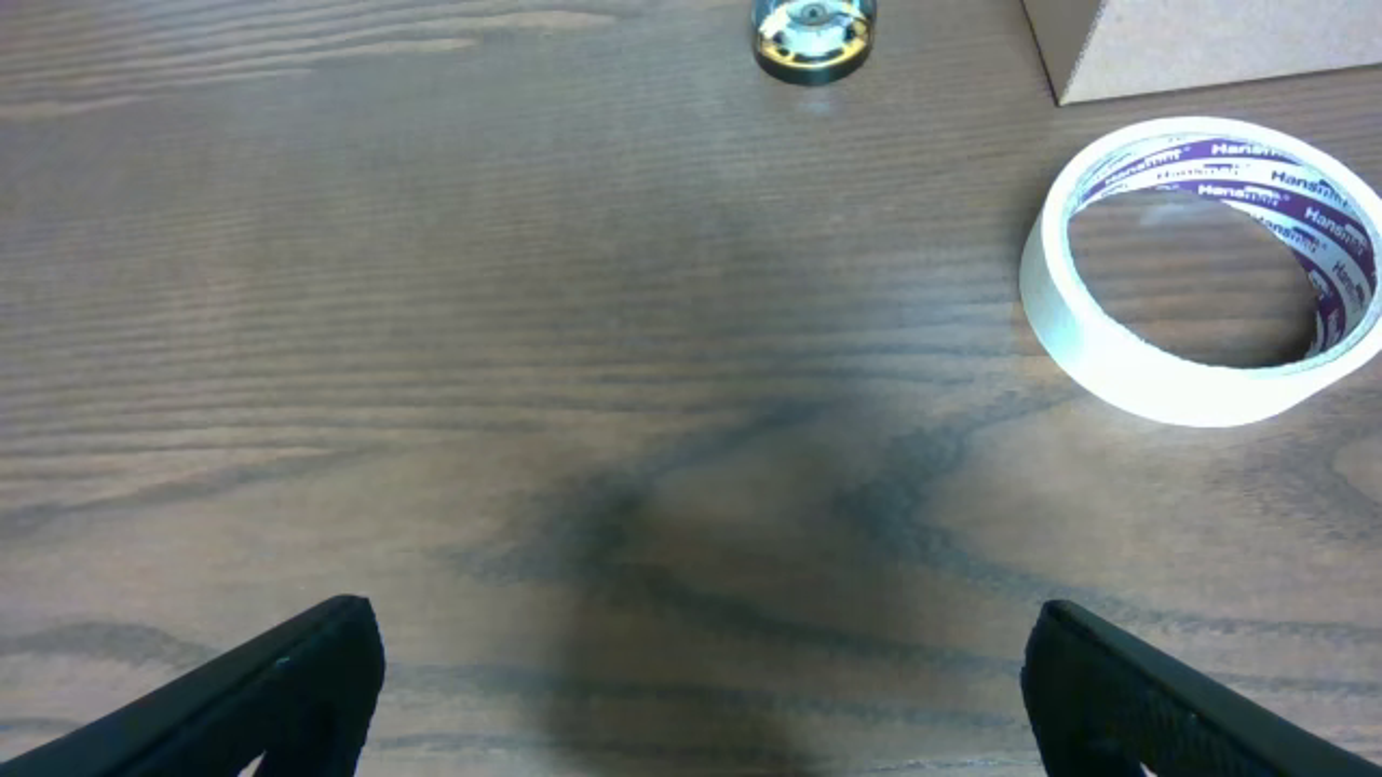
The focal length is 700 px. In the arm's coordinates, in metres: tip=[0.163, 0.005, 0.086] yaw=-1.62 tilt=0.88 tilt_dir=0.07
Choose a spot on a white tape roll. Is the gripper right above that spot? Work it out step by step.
White tape roll: at (1244, 165)
Spot straight below the gripper: (741, 668)
Gap right in the picture ≈ 0.153 m
Gap up in the picture ≈ 0.140 m
Picture right, in the arm's axes = (cos(yaw), sin(yaw)) = (cos(-1.62), sin(-1.62)) = (-0.049, -0.999)
Picture up, in the arm's axes = (-sin(yaw), cos(yaw)) = (0.999, -0.049)
Move = gap right × picture right + gap up × picture up = 0.153 × (-0.049, -0.999) + 0.140 × (0.999, -0.049) = (0.132, -0.160) m
New position = tip + move = (0.163, 0.005) + (0.132, -0.160) = (0.295, -0.155) m
Length of the move = √(0.132² + (-0.160)²) = 0.207 m
Lined up (within 0.02 m)? 0.207 ≥ 0.02, so no
